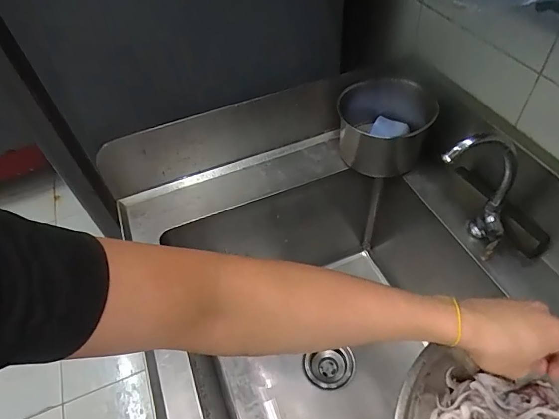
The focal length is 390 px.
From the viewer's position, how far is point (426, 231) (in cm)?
106.2

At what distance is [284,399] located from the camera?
89.9cm

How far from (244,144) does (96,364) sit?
1.110 m

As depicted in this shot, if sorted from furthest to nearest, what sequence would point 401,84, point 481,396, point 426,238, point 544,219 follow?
point 426,238
point 401,84
point 544,219
point 481,396

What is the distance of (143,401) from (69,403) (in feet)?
0.852

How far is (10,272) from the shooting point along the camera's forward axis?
8.70 inches

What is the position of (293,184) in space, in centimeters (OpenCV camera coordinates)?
(3.0, -5.4, 84.0)

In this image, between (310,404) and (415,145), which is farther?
(310,404)

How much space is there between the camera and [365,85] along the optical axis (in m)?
0.861

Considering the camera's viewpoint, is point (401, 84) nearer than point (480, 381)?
No

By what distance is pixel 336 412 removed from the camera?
0.870 meters

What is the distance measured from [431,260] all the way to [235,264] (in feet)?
2.937

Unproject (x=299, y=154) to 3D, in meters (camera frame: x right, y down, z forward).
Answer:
(0.045, -0.127, 0.906)

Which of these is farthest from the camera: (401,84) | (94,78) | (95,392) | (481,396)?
(95,392)

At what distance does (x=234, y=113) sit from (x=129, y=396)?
3.696ft

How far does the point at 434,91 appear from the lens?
2.738 ft

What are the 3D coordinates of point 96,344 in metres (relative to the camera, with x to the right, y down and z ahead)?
(-0.126, 0.093, 0.272)

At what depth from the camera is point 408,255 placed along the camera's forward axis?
111.1 cm

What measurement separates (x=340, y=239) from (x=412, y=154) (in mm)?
319

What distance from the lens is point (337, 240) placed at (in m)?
1.034

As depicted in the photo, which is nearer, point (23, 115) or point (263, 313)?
point (263, 313)

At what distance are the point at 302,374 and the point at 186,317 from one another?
709 millimetres

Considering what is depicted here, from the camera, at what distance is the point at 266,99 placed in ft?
2.572
